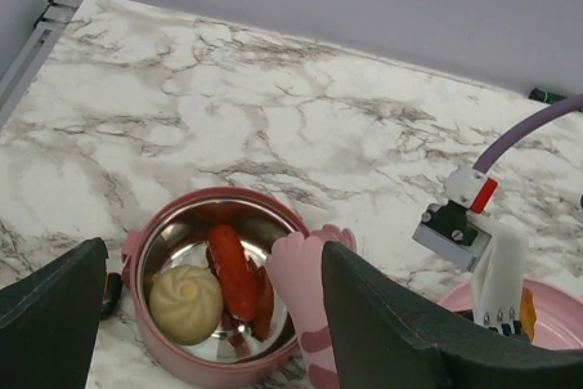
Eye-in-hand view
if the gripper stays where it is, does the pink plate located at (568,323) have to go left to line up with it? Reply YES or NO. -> YES
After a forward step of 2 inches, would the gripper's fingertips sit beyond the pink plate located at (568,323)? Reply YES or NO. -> NO
